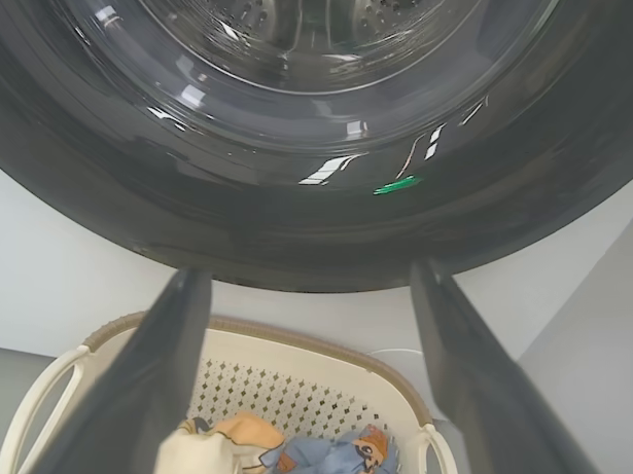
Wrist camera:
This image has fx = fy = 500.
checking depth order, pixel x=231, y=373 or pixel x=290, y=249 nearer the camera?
Pixel x=290, y=249.
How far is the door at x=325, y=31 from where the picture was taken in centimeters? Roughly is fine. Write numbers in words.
Thirty-four centimetres.
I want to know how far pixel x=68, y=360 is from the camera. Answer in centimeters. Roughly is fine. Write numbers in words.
Thirty-seven centimetres.
